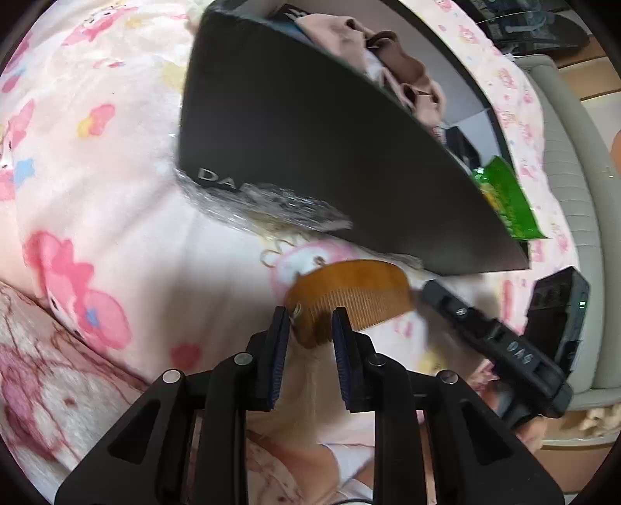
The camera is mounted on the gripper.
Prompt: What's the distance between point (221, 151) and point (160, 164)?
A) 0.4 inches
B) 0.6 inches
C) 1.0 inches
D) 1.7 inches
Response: D

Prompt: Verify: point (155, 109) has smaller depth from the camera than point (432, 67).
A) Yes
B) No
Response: A

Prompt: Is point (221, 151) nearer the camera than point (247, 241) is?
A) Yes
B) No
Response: A

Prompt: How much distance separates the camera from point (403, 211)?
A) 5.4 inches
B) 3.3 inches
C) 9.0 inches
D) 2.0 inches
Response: A

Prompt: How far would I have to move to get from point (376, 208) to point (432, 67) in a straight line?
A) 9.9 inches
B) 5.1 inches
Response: A

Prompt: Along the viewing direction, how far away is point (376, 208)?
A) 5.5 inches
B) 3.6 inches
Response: A

